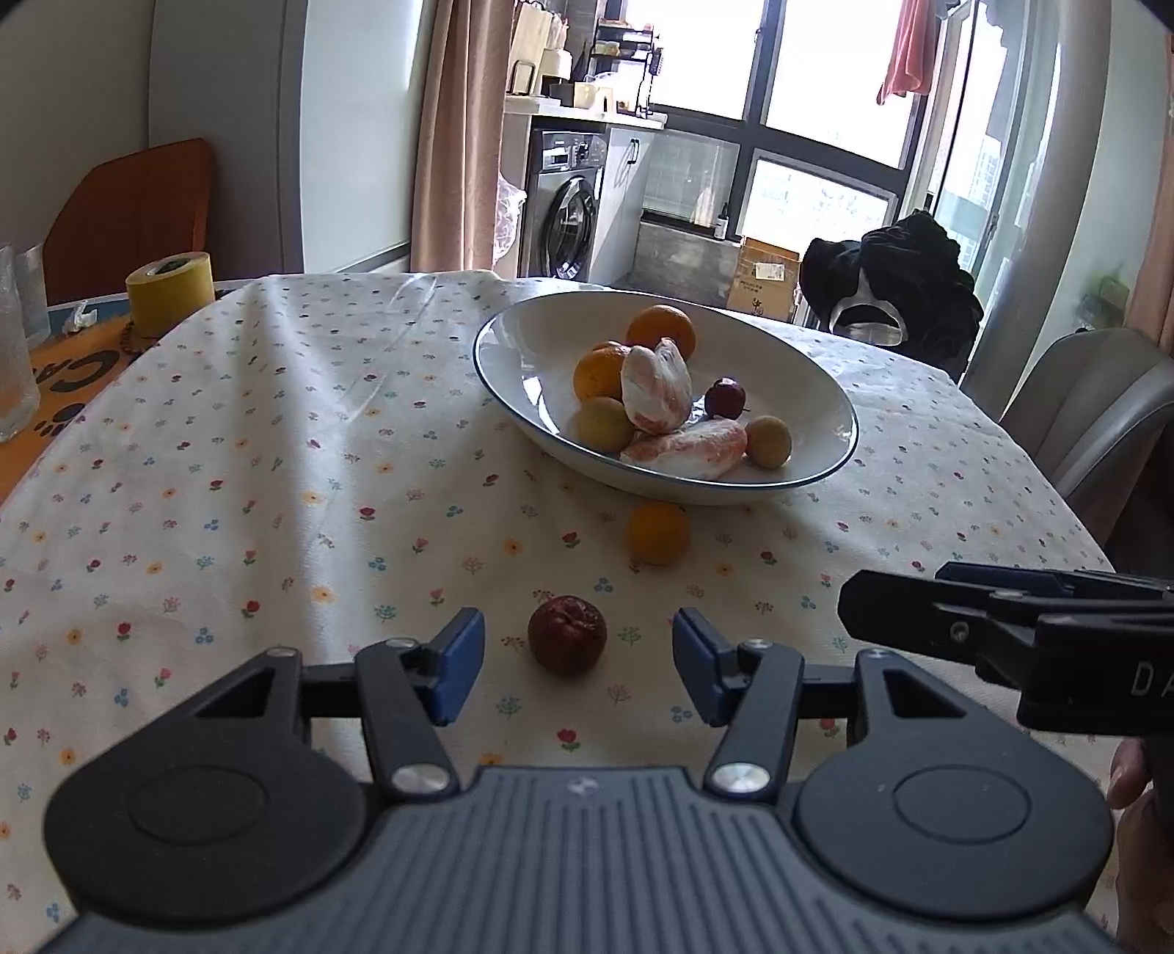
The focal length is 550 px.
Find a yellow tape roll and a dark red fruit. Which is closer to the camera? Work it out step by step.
Yellow tape roll: pixel (169, 289), depth ≈ 32.0 cm
Dark red fruit: pixel (569, 630), depth ≈ 16.7 cm
Compare the depths: 16.7 < 32.0
Answer: dark red fruit
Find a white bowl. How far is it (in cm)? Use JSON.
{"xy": [527, 349], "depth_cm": 30.4}
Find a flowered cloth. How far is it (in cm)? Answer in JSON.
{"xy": [307, 472], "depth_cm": 21.3}
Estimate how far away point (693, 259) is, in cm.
261.2
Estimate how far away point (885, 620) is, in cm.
11.8
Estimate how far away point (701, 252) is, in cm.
257.5
